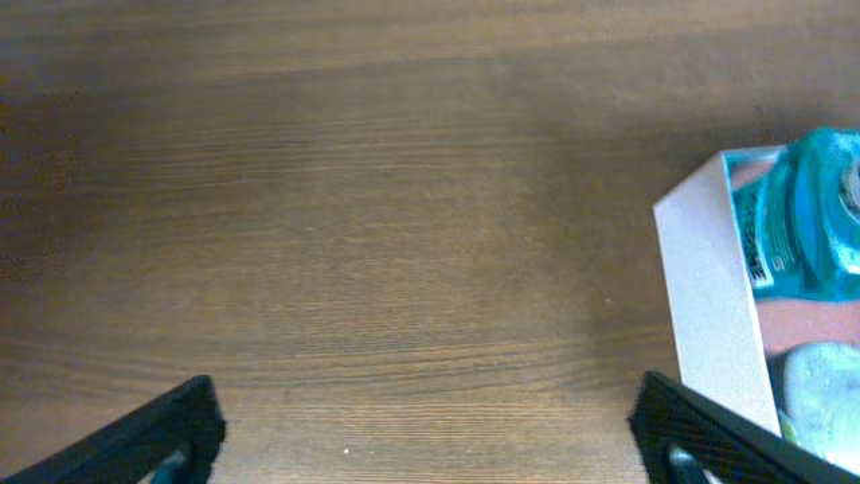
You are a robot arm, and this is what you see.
Q: Calculate the tool-frame translation, excluding approach, that aligns the gripper with the teal mouthwash bottle seen at (798, 206).
(A) right by 16.3 cm and up by 0.3 cm
(B) left by 16.3 cm and up by 0.3 cm
A: A
Q: how much further does the gripper need to advance to be level with the teal mouthwash bottle seen at (798, 206)
(A) 6.2 cm
(B) 10.8 cm
A: B
